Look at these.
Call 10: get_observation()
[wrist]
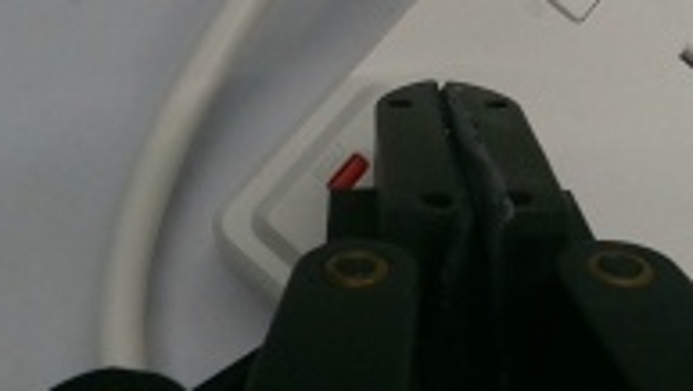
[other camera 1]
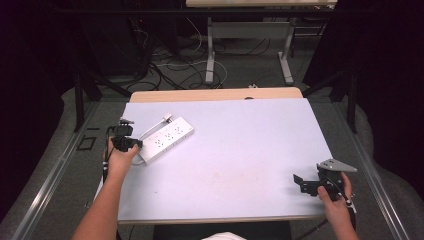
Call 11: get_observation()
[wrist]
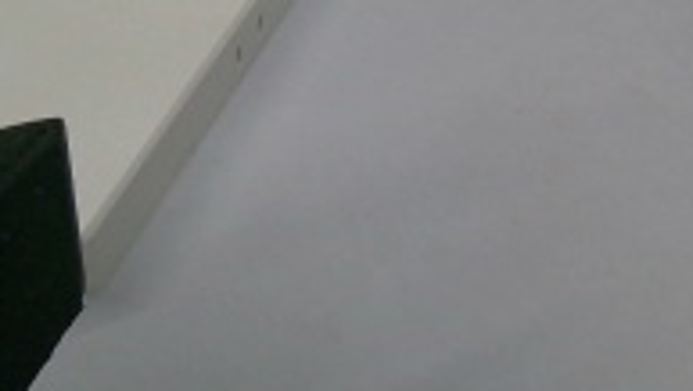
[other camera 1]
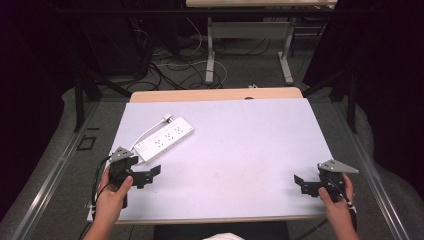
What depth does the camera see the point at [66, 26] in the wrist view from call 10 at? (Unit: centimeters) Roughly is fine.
14 cm.
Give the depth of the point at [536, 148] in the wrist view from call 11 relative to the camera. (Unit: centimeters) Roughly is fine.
22 cm.
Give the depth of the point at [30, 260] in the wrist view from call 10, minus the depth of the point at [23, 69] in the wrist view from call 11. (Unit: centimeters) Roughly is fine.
-5 cm.
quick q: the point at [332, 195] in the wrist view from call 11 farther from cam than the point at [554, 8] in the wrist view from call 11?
No.
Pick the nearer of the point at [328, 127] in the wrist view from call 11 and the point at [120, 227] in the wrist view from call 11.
The point at [120, 227] in the wrist view from call 11.
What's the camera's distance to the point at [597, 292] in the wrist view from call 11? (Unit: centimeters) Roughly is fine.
20 cm.
